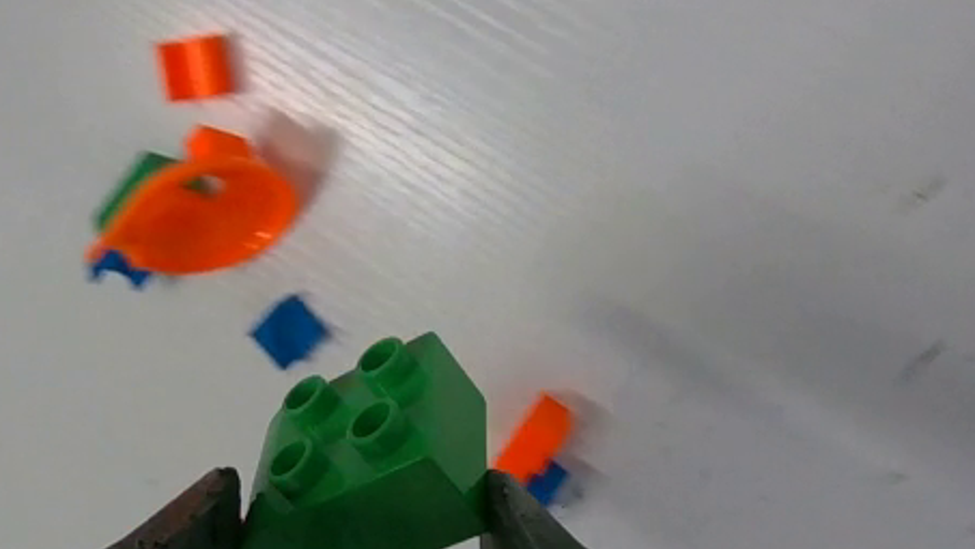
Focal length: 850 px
Name the smaller of the two real objects: the orange disc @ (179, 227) or the tiny blue brick @ (289, 332).
Answer: tiny blue brick
To reach the green brick @ (375, 453), does the orange disc need to go left or right, judging by the image?
Answer: right
Please state how far the green brick @ (375, 453) has to travel left/right, up/down and forward/back, in directions relative to the camera, to get to the tiny blue brick @ (289, 332). In m, please. Use signs: + is right and up and forward.
Answer: [-0.027, 0.025, 0.117]
The orange disc is where the green brick @ (375, 453) needs to go. Does it have to move closer to the camera or farther from the camera?
Answer: farther
